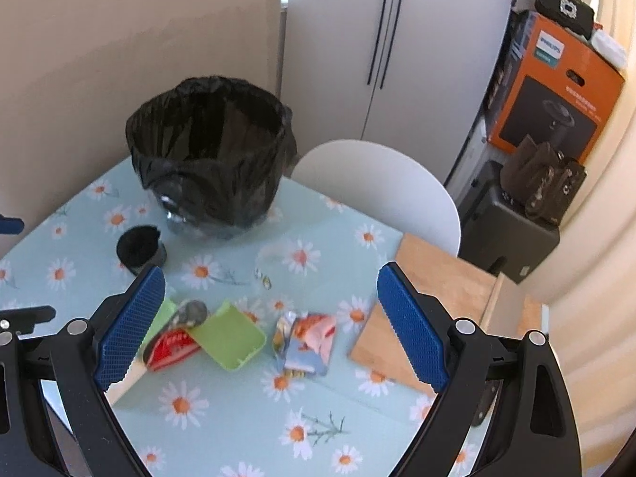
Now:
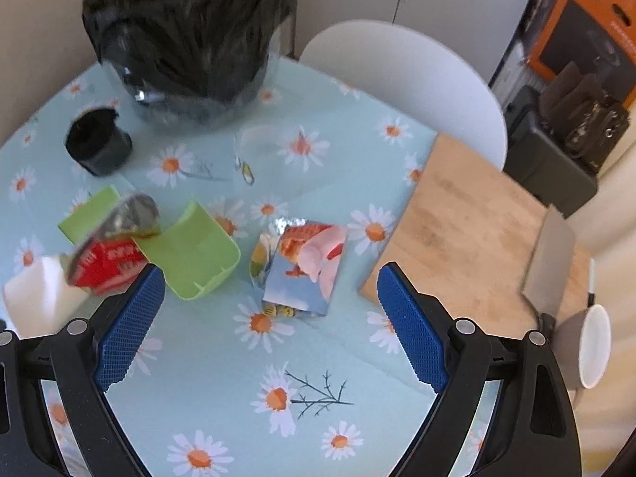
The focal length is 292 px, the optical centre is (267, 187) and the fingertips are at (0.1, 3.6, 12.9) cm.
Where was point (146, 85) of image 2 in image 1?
[182, 211]
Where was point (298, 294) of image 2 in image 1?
[307, 362]
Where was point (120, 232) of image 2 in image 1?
[177, 327]
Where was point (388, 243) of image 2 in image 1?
[366, 323]
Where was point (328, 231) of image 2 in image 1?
[325, 319]
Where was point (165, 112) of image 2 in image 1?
[194, 230]
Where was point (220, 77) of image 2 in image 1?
[246, 213]
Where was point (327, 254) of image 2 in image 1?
[325, 334]
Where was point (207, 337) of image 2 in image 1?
[243, 395]
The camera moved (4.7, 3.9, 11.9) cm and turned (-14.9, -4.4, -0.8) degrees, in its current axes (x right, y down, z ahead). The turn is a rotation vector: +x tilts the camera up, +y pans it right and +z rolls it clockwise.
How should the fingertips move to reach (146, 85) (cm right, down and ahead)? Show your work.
Match in image 1: (182, 211)
Lens distortion: too large to triangulate
Depth ~ 26.8 cm
Right of the camera ~ -12.4 cm
Down from the camera ~ -10.5 cm
From the fingertips = (right, down, depth) - fingertips = (-12.4, -10.5, 26.8) - (0.1, 3.6, 12.9) = (-12.5, -14.1, 13.9) cm
Between the fingers? no
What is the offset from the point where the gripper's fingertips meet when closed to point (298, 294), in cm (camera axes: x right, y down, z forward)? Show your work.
Match in image 1: (307, 362)
Lens distortion: too large to triangulate
Depth ~ 23.8 cm
Right of the camera ~ 2.7 cm
Down from the camera ~ 9.2 cm
From the fingertips = (right, down, depth) - fingertips = (2.7, 9.2, 23.8) - (0.1, 3.6, 12.9) = (2.6, 5.6, 10.9) cm
Between the fingers? no
